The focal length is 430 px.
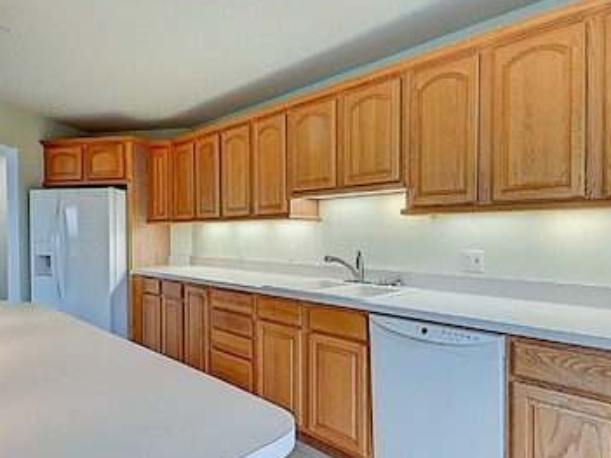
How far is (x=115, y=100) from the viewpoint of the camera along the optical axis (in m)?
3.66

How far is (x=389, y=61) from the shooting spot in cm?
273

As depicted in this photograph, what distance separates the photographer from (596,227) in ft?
6.06

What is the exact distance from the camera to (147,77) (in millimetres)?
3131

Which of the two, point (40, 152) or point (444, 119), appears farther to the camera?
point (40, 152)

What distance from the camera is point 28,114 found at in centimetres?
410

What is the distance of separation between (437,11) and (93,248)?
133 inches

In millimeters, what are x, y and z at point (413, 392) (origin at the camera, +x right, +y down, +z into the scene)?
(477, 720, 1846)

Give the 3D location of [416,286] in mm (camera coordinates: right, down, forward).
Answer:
(659, 341, 2485)

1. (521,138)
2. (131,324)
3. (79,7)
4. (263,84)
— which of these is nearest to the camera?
(521,138)

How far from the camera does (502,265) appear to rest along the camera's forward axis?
2142 millimetres

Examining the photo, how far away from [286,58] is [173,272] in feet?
6.57

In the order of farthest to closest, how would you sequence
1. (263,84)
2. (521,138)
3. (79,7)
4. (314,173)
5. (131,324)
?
(131,324) > (263,84) > (314,173) > (79,7) > (521,138)

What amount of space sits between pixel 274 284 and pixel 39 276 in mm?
2548

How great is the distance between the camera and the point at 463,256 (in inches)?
90.1

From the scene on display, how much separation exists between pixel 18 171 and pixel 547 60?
168 inches

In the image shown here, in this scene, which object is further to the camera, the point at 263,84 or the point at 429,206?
the point at 263,84

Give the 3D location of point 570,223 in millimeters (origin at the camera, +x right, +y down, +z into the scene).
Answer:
(1210, -20, 1917)

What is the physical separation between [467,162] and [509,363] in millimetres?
924

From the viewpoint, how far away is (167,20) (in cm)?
231

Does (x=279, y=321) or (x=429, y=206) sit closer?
(x=429, y=206)

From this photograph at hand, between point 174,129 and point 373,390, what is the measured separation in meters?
3.56

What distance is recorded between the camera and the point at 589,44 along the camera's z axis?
165 cm
